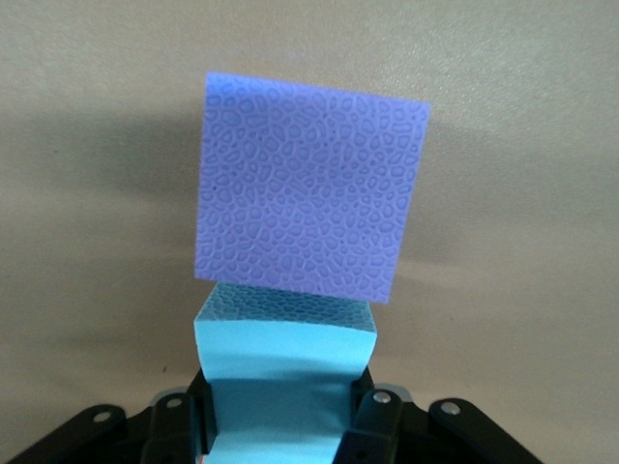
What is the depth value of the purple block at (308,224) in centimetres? Looks like 10.4 cm.
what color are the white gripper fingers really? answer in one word black
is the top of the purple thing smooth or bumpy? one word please bumpy
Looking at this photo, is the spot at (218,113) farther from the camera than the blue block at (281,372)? no
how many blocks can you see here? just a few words two blocks
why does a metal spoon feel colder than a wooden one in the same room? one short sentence metal conducts heat away from your hand faster than wood does.
